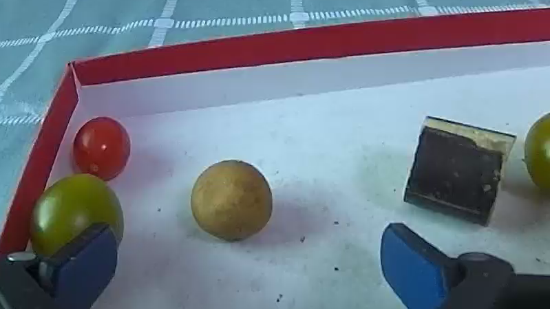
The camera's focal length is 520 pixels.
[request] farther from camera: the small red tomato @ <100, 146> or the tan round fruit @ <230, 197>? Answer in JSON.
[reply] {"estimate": "small red tomato"}
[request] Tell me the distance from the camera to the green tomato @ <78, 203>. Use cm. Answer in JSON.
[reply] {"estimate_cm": 15.8}
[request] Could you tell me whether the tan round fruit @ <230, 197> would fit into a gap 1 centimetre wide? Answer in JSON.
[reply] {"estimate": false}
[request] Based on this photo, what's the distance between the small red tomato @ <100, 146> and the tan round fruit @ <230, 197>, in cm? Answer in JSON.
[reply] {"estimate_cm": 7.0}
